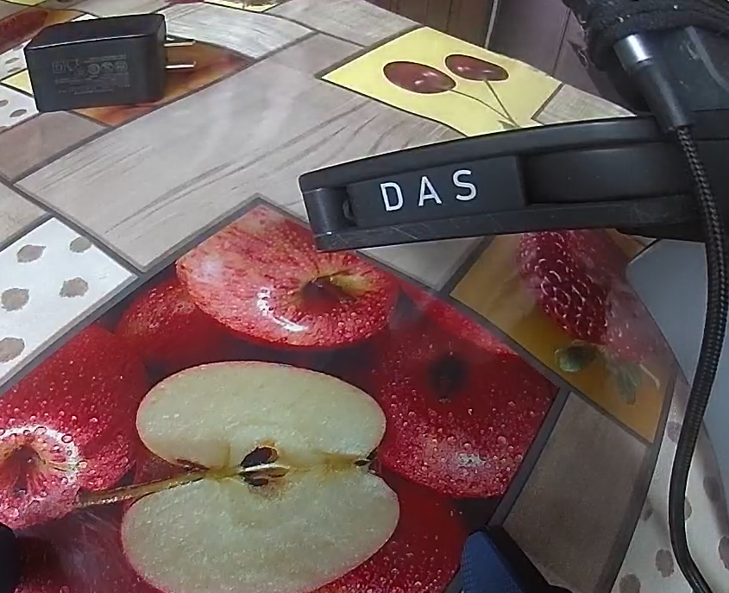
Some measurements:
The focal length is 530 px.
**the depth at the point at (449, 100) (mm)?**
287

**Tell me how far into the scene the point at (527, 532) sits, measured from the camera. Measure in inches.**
4.7

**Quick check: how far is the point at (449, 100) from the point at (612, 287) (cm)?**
14.4

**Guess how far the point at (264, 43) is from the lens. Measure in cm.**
30.8

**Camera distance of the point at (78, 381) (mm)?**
121

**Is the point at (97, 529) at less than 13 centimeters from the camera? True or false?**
True

